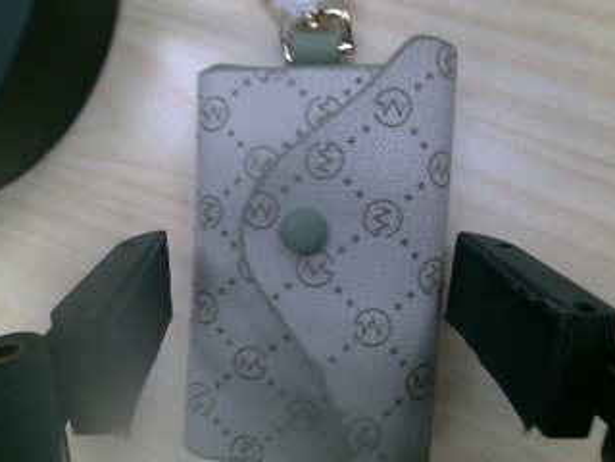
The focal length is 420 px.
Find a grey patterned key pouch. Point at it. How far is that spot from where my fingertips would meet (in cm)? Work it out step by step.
Where the fingertips would meet: at (305, 255), depth ~ 11.2 cm
Grey patterned key pouch: at (325, 160), depth ~ 9.2 cm
Forward = object depth - fingertip depth = 9.2 - 11.2 = -2.0 cm
Right of the fingertips ~ 0.3 cm
Down from the fingertips ~ -2.2 cm
Straight-line distance = sqrt(forward**2 + right**2 + down**2) = sqrt((-2.0)**2 + 0.3**2 + (-2.2)**2) = 3.0 cm
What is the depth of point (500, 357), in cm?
7.7
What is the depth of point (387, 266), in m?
0.09
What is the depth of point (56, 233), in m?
0.13
